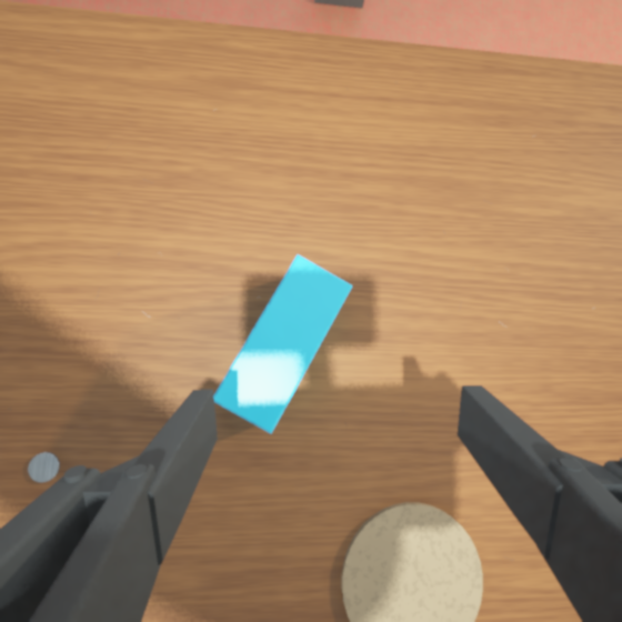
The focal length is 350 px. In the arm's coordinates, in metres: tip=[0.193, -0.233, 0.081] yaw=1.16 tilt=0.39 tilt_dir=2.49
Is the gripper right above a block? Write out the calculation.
Block: pixel (282, 344)
Going straight down, the gripper lands at: (310, 389)
Error right in the picture ≈ -0.021 m
Error up in the picture ≈ 0.030 m
Picture right, in the arm's axes = (cos(yaw), sin(yaw)) = (cos(1.16), sin(1.16)) = (0.399, 0.917)
Picture up, in the arm's axes = (-sin(yaw), cos(yaw)) = (-0.917, 0.399)
Move = error right × picture right + error up × picture up = -0.021 × (0.399, 0.917) + 0.030 × (-0.917, 0.399) = (-0.036, -0.007) m
New position = tip + move = (0.193, -0.233) + (-0.036, -0.007) = (0.157, -0.240) m
Distance to move = √((-0.036)² + (-0.007)²) = 0.037 m
Lined up (within 0.02 m)? 0.037 ≥ 0.02, so no
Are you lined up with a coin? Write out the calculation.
Coin: pixel (43, 467)
Going straight down, the gripper lands at: (310, 389)
Error right in the picture ≈ -0.174 m
Error up in the picture ≈ -0.044 m
Picture right, in the arm's axes = (cos(yaw), sin(yaw)) = (cos(1.16), sin(1.16)) = (0.399, 0.917)
Picture up, in the arm's axes = (-sin(yaw), cos(yaw)) = (-0.917, 0.399)
Move = error right × picture right + error up × picture up = -0.174 × (0.399, 0.917) + (-0.044) × (-0.917, 0.399) = (-0.029, -0.177) m
New position = tip + move = (0.193, -0.233) + (-0.029, -0.177) = (0.164, -0.410) m
Distance to move = √((-0.029)² + (-0.177)²) = 0.179 m
Lined up (within 0.02 m)? 0.179 ≥ 0.02, so no
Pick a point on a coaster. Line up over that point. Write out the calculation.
Coaster: pixel (411, 568)
Going straight down, the gripper lands at: (310, 389)
Error right in the picture ≈ 0.066 m
Error up in the picture ≈ -0.119 m
Picture right, in the arm's axes = (cos(yaw), sin(yaw)) = (cos(1.16), sin(1.16)) = (0.399, 0.917)
Picture up, in the arm's axes = (-sin(yaw), cos(yaw)) = (-0.917, 0.399)
Move = error right × picture right + error up × picture up = 0.066 × (0.399, 0.917) + (-0.119) × (-0.917, 0.399) = (0.135, 0.013) m
New position = tip + move = (0.193, -0.233) + (0.135, 0.013) = (0.328, -0.220) m
Distance to move = √(0.135² + 0.013²) = 0.136 m
Lined up already (within 0.02 m)? 0.136 ≥ 0.02, so no
